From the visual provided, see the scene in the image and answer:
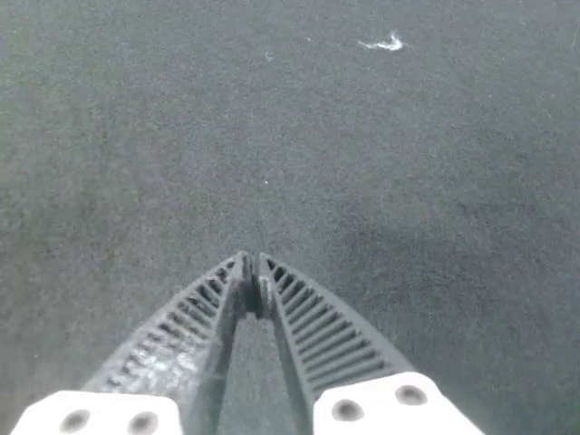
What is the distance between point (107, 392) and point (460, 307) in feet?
0.480

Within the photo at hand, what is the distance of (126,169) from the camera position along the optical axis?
22.3 centimetres

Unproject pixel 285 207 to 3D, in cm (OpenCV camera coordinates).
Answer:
(0.1, -0.2, 20.4)

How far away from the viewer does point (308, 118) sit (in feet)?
0.733

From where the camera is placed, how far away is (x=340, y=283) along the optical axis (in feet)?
0.611

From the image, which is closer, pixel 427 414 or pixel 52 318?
pixel 427 414

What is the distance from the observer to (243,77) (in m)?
0.239

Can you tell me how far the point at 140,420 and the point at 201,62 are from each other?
0.216 metres

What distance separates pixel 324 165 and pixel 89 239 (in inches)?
4.92

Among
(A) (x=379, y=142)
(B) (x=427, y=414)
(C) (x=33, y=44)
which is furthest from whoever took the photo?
(C) (x=33, y=44)

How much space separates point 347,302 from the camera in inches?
7.19

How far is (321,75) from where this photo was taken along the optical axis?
0.234 m

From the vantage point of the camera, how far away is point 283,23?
0.829 ft

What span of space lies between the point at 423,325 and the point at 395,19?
17.6 cm

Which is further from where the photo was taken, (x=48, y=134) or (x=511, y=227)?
(x=48, y=134)

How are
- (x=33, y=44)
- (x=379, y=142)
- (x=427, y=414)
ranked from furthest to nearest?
(x=33, y=44) → (x=379, y=142) → (x=427, y=414)

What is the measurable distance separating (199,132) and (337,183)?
0.269 ft

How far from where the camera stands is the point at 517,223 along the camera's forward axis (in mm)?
189

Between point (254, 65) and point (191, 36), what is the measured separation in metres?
0.048

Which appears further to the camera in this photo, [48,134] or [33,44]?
[33,44]

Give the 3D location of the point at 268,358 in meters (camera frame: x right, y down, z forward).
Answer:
(-0.007, 0.063, 0.177)

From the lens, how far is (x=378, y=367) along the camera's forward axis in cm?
8.8

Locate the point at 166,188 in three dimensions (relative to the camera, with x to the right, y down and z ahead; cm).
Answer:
(-6.2, -1.2, 21.5)
